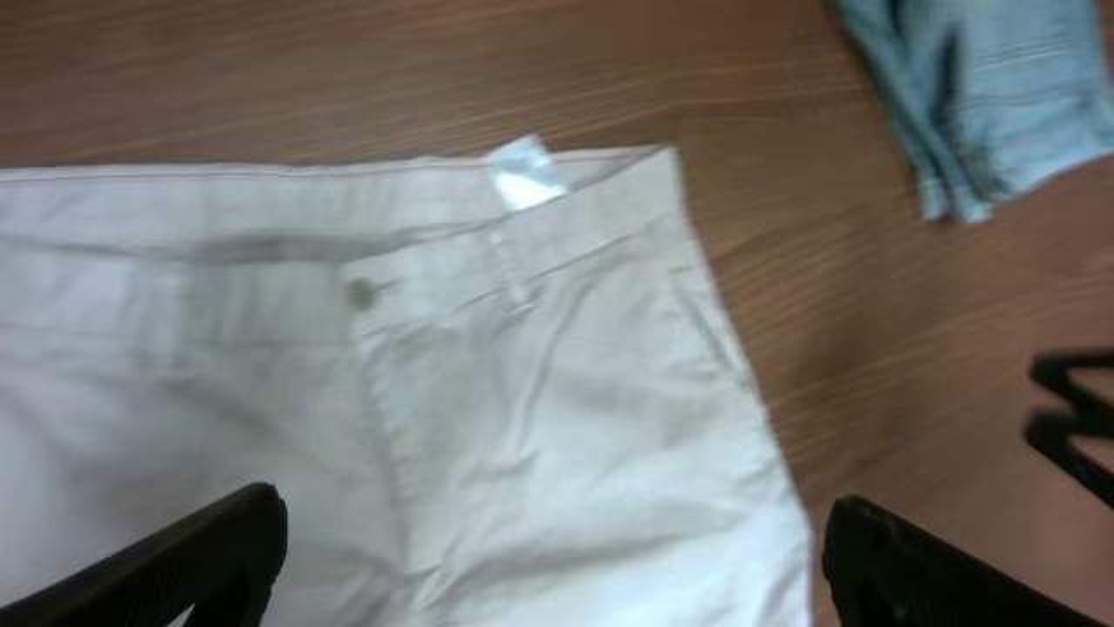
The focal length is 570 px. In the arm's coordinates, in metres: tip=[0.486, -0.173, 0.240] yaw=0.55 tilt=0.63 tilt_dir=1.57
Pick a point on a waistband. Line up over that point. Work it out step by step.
Waistband: at (161, 255)
Where the gripper would land: (404, 400)
Error right in the picture ≈ -0.122 m
Error up in the picture ≈ 0.075 m
Picture right, in the arm's axes = (cos(yaw), sin(yaw)) = (cos(0.55), sin(0.55)) = (0.853, 0.523)
Picture up, in the arm's axes = (-sin(yaw), cos(yaw)) = (-0.523, 0.853)
Move = error right * picture right + error up * picture up = -0.122 * (0.853, 0.523) + 0.075 * (-0.523, 0.853) = (-0.143, 0.000) m
New position = tip + move = (0.486, -0.173) + (-0.143, 0.000) = (0.343, -0.173) m
Length of the move = sqrt((-0.143)^2 + 0.000^2) = 0.143 m
Lined up before moving (within 0.02 m)? 0.143 >= 0.02, so no
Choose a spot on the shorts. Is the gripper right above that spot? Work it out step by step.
Shorts: at (342, 337)
Where the gripper would land: (404, 400)
Error right in the picture ≈ -0.035 m
Error up in the picture ≈ 0.035 m
Picture right, in the arm's axes = (cos(yaw), sin(yaw)) = (cos(0.55), sin(0.55)) = (0.853, 0.523)
Picture up, in the arm's axes = (-sin(yaw), cos(yaw)) = (-0.523, 0.853)
Move = error right * picture right + error up * picture up = -0.035 * (0.853, 0.523) + 0.035 * (-0.523, 0.853) = (-0.048, 0.012) m
New position = tip + move = (0.486, -0.173) + (-0.048, 0.012) = (0.438, -0.161) m
Length of the move = sqrt((-0.048)^2 + 0.012^2) = 0.049 m
Lined up (within 0.02 m)? 0.049 >= 0.02, so no
